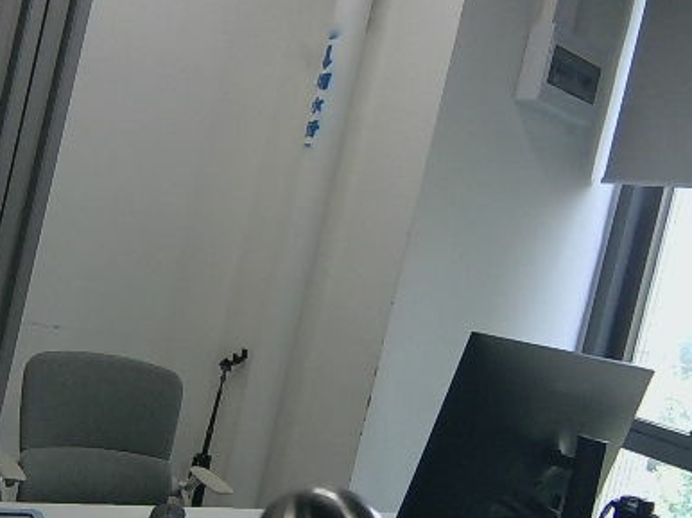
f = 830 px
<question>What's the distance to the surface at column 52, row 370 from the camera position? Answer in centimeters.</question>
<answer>205.8 centimeters</answer>
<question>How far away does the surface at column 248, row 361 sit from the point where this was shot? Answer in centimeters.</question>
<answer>285.1 centimeters</answer>
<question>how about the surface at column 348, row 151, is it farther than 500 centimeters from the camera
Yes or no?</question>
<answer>No</answer>
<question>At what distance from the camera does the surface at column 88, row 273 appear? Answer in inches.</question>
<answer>104.5 inches</answer>
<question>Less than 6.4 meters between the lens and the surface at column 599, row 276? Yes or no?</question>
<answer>Yes</answer>
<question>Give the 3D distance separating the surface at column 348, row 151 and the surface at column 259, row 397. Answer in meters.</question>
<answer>0.856 meters</answer>
